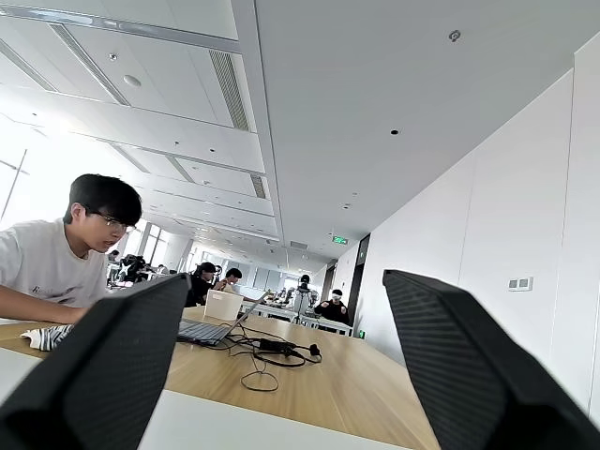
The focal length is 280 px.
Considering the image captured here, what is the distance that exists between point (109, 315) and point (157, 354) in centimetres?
2.2

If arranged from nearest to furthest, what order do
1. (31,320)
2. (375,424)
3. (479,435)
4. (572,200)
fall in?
(479,435) < (375,424) < (31,320) < (572,200)

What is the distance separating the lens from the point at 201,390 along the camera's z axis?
0.46m

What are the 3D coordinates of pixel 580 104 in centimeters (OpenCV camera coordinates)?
(117.7, -59.3, 115.8)

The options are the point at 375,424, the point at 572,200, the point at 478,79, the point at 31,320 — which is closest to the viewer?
the point at 375,424

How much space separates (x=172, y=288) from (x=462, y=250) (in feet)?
6.14

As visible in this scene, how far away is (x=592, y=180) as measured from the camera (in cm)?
101.5

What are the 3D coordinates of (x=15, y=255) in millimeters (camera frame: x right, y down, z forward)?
(-711, 21, 709)

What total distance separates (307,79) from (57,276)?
156.2cm

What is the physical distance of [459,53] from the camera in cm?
135.6

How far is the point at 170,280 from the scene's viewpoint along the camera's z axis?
86mm

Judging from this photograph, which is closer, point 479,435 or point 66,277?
point 479,435

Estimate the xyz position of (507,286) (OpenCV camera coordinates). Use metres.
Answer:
(0.938, 0.176, 1.272)

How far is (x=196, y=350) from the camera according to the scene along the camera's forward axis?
667mm

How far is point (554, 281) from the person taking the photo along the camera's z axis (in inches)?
41.58

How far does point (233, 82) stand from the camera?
1903 millimetres

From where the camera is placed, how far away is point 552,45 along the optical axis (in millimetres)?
1225

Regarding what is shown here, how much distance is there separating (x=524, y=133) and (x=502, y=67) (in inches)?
13.78

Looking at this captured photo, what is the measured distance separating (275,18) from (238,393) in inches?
63.70

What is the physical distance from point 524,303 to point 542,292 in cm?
8.9

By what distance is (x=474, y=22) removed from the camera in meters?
1.21

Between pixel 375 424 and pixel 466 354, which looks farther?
pixel 375 424

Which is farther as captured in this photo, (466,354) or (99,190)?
(99,190)
